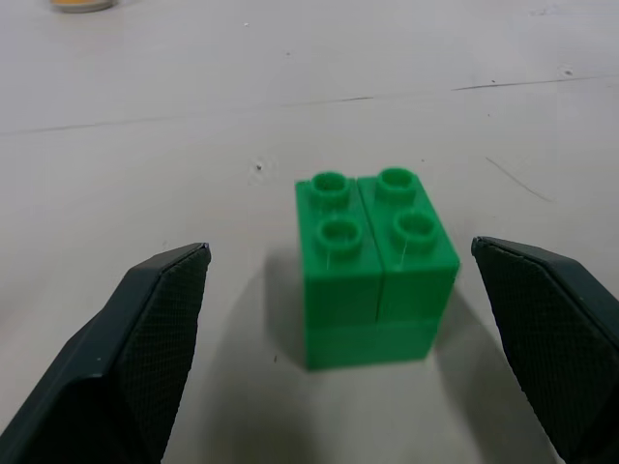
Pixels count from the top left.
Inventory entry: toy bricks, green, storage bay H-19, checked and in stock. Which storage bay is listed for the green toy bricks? The green toy bricks are listed in storage bay H-19.
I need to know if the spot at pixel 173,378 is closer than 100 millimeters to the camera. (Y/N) Y
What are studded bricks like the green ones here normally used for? They are normally snapped together to build toy models.
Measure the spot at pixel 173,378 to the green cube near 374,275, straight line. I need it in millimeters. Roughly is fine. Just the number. 45
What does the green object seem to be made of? It seems to be made of shiny plastic.
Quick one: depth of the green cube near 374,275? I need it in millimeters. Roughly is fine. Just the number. 82
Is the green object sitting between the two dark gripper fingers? Yes, it is.
